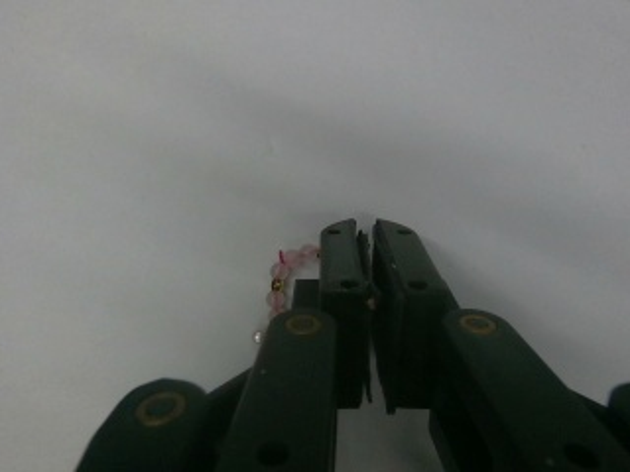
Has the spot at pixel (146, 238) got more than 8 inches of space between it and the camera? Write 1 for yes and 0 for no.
0

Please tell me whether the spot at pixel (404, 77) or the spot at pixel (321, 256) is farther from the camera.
The spot at pixel (404, 77) is deeper.

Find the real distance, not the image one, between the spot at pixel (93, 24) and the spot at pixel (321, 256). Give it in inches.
They're about 4.2 inches apart.

